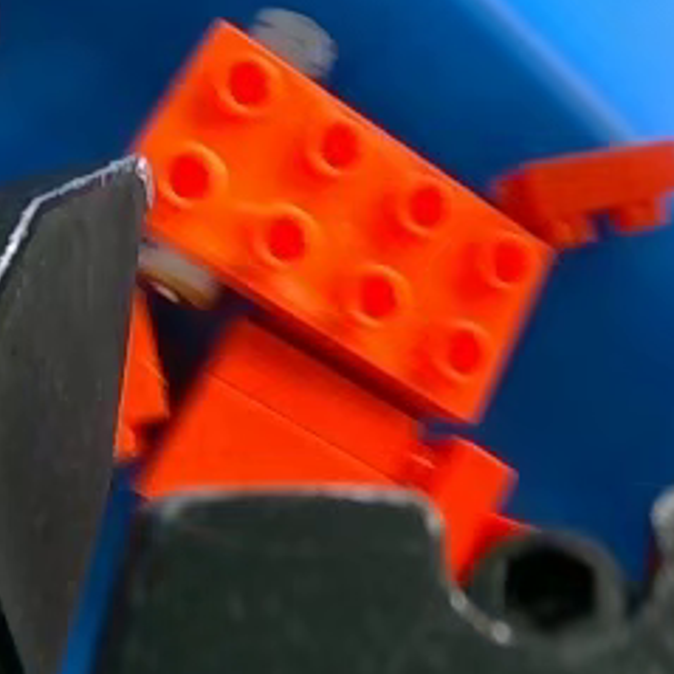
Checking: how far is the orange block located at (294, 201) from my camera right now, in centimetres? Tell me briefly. From where the picture was taken, the orange block located at (294, 201) is about 15.1cm away.
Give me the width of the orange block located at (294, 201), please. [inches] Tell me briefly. The orange block located at (294, 201) measures 1.2in across.
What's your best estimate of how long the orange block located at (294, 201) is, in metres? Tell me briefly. Tip to tip, the orange block located at (294, 201) measures about 0.059m.
